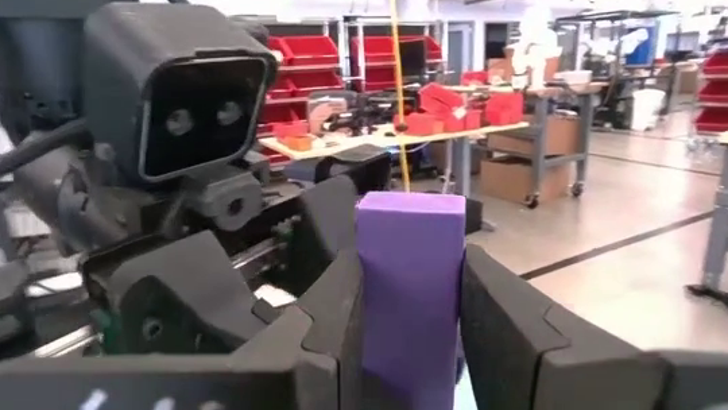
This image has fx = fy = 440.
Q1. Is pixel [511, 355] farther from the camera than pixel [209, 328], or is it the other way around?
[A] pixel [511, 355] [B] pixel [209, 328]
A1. [B] pixel [209, 328]

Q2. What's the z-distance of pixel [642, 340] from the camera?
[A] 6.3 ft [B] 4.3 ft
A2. [A] 6.3 ft

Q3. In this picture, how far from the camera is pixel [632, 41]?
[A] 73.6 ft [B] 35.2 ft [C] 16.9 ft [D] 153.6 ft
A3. [C] 16.9 ft

